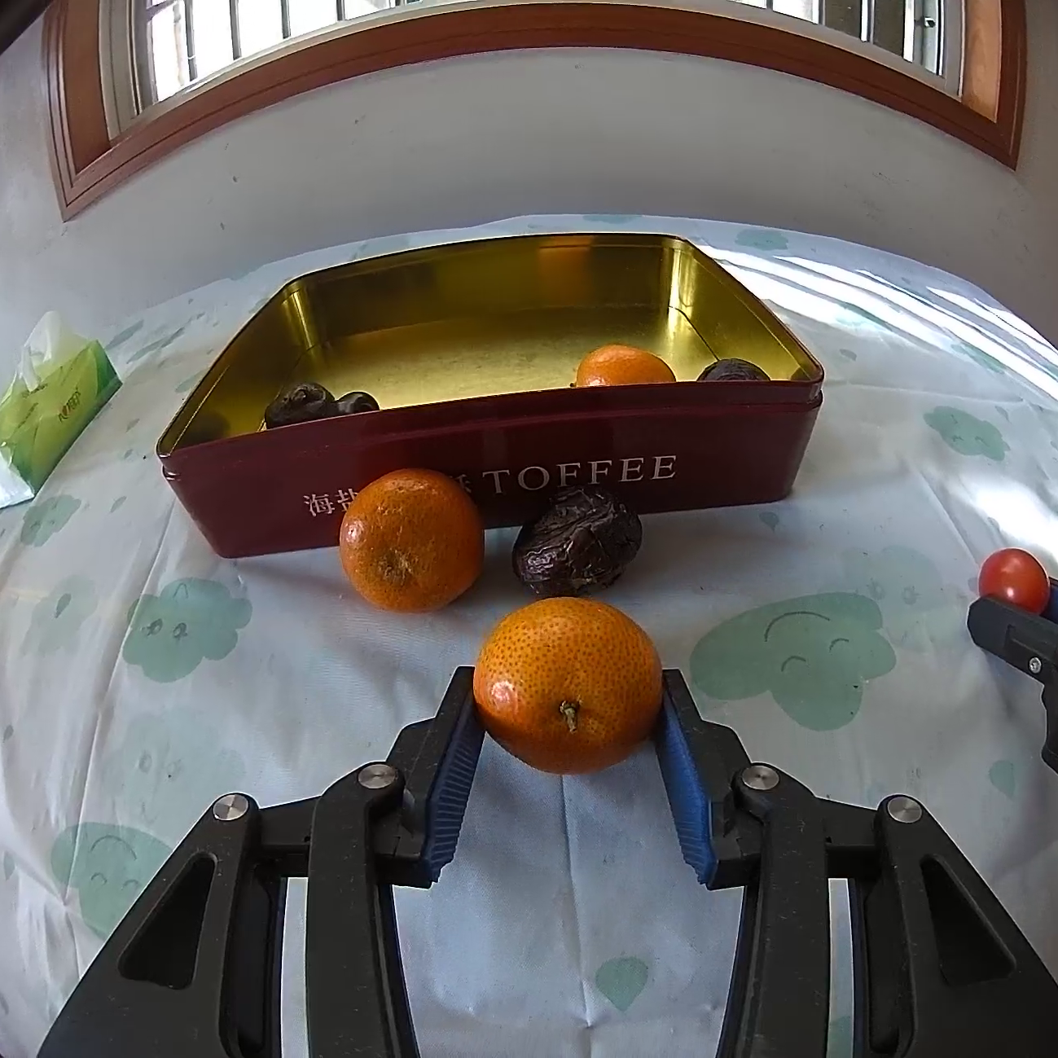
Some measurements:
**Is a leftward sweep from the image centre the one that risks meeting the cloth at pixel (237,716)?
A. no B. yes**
B

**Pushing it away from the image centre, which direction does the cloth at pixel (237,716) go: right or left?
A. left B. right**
A

